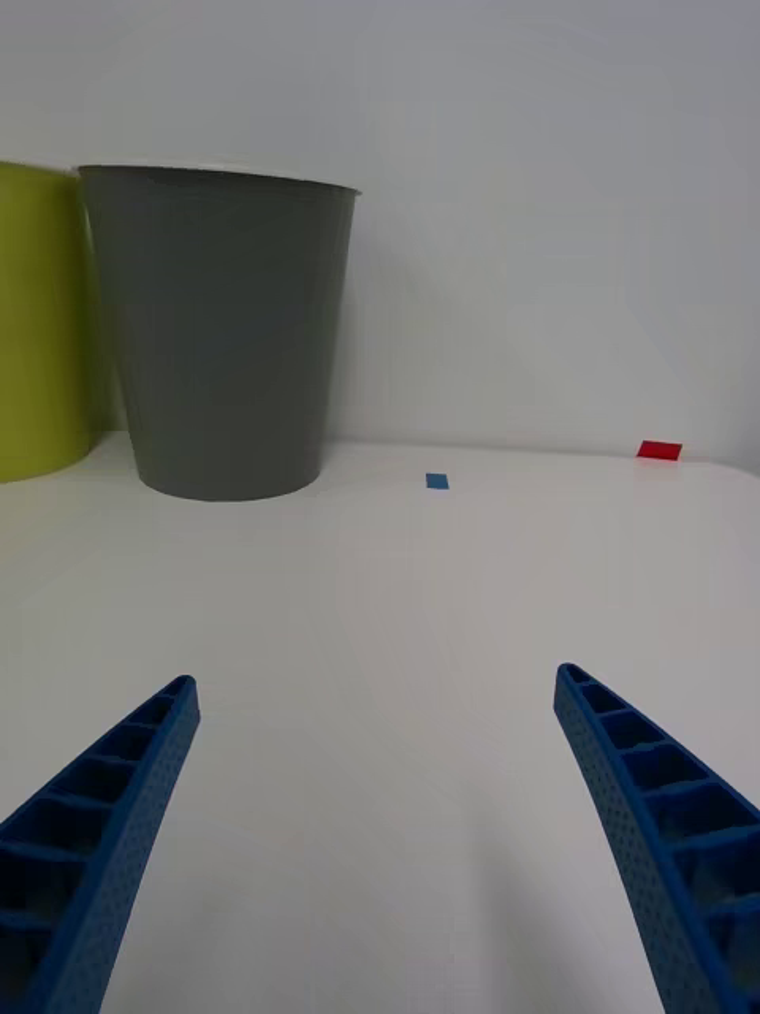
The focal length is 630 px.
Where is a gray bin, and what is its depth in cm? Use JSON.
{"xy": [222, 322], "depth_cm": 42.1}
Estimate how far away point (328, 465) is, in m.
0.580
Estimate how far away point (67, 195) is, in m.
0.452
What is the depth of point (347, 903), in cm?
19.2
